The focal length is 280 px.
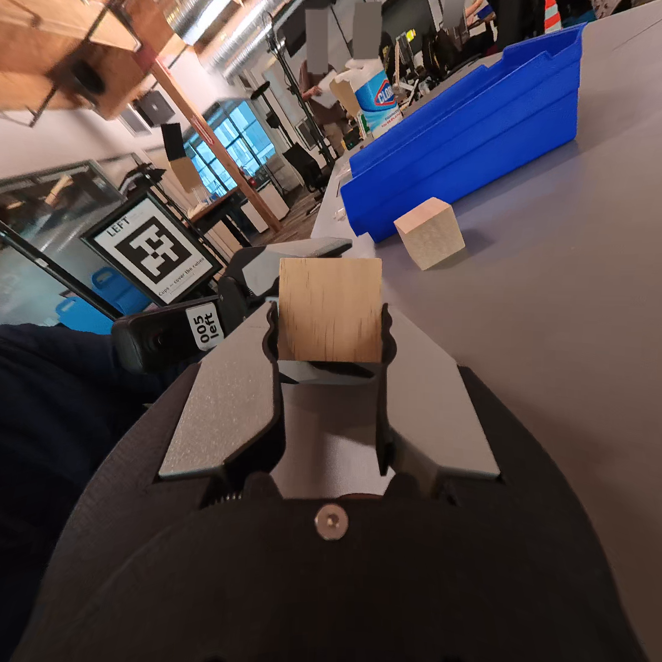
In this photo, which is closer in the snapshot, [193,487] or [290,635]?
[290,635]

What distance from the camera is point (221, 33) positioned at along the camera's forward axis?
4.716 metres

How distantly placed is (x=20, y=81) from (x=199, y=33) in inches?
87.74

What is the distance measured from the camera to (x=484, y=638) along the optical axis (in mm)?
38

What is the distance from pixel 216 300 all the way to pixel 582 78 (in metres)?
0.660

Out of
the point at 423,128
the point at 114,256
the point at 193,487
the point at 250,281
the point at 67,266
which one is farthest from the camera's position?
the point at 67,266

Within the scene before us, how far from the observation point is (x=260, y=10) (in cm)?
446.6

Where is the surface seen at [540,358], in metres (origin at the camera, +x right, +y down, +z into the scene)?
(0.132, 0.017, 0.175)

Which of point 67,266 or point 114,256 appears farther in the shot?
point 67,266

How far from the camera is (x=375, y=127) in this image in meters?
0.718

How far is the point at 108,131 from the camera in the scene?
436.9 centimetres

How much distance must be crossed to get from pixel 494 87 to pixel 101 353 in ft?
1.911

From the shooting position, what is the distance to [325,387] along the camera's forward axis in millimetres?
271

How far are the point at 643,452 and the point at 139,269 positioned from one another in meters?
1.084

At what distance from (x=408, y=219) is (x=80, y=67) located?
608.3 centimetres

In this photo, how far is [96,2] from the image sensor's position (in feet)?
10.743

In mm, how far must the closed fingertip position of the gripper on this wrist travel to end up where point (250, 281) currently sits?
82

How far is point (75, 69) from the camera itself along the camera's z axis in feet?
12.401

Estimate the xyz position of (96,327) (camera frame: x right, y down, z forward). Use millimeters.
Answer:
(-1441, -22, 1706)

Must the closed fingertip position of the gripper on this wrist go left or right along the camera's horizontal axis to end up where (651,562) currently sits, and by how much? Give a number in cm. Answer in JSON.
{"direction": "right", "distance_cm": 11.8}

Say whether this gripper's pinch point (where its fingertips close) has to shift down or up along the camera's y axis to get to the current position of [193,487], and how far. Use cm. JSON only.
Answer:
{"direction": "down", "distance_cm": 4.7}

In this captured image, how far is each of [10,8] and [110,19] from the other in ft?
4.857

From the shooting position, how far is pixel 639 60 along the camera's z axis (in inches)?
15.03

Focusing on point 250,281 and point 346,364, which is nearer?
point 346,364

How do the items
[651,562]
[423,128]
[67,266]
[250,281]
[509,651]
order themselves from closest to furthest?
1. [509,651]
2. [651,562]
3. [250,281]
4. [423,128]
5. [67,266]

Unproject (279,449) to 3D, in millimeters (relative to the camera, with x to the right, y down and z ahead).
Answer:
(-14, 33, 77)

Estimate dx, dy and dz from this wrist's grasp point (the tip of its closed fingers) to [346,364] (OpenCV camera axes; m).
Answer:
(0.010, 0.035, 0.017)
